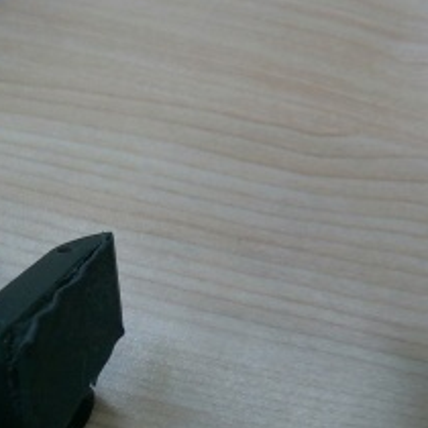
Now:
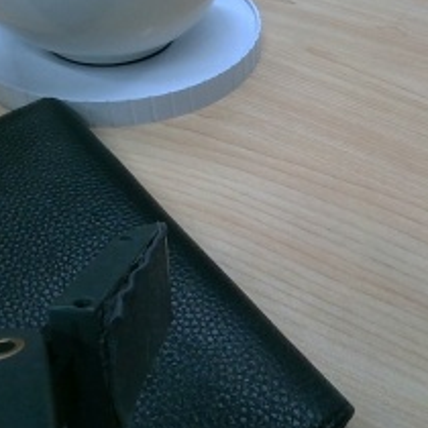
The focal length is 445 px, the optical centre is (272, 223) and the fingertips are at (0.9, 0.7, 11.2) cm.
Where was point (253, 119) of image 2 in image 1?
[8, 41]
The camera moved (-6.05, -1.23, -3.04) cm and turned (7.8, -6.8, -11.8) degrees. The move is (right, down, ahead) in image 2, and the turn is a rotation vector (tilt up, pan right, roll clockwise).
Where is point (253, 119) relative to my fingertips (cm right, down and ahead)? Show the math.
Same point in image 1: (8, 41)
Lens distortion: small
Without the rotation = (8, 41) rotated by (-7.8, 6.8, 11.8) degrees = (117, 77)
Parallax in x = 117 - 253 = -136 px
Pixels from centre = 117 - 272 = -155 px
Depth = (focal length · move right - pixels from centre · move ahead) / parallax = (445 · (-6.05) - (-155) · (-3.04)) / (-136) = (-2692.25 - 471.2) / (-136) = -3163.45 / (-136) = 23.3 cm
Right of the camera = (x - centre x) · depth / focal length = (253 - 272) · 23.3 / 445 = -1.0 cm
Down from the camera = (y - centre y) · depth / focal length = (119 - 223) · 23.3 / 445 = -5.4 cm
Offset = (right, down, depth) - fingertips = (-1.0, -5.4, 23.3) - (0.9, 0.7, 11.2) = (-1.9, -6.1, 12.1) cm
If I closed now, would that point be between the fingertips? no
